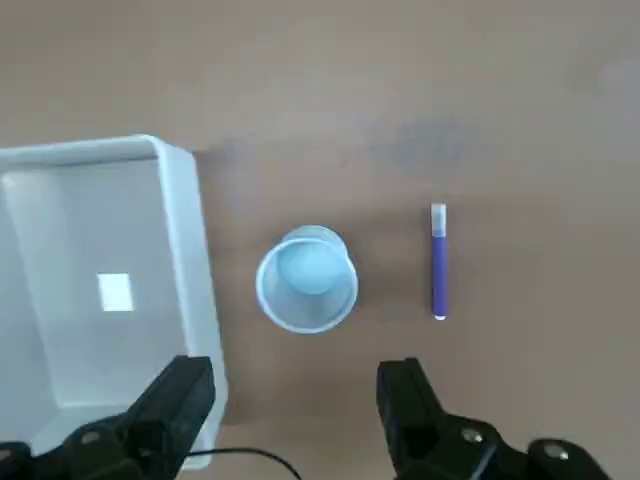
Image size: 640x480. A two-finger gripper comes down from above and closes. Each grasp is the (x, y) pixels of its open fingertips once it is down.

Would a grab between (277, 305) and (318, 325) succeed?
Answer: No

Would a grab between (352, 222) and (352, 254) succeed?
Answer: No

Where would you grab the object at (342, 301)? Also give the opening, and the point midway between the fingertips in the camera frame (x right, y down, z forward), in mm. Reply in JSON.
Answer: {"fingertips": [[245, 277], [286, 277]], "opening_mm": 40, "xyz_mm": [-55, 32, 375]}

